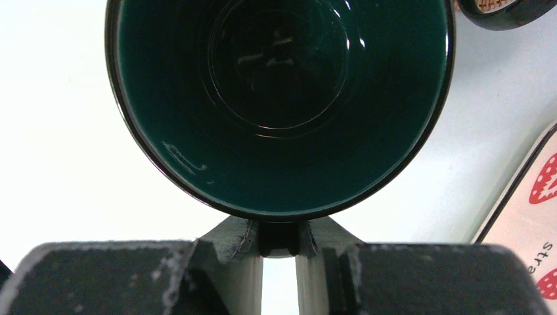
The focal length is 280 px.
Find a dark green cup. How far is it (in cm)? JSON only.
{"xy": [281, 94], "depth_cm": 15.1}
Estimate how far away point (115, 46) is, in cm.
8.1
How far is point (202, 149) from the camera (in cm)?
11.0
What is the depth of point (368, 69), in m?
0.132
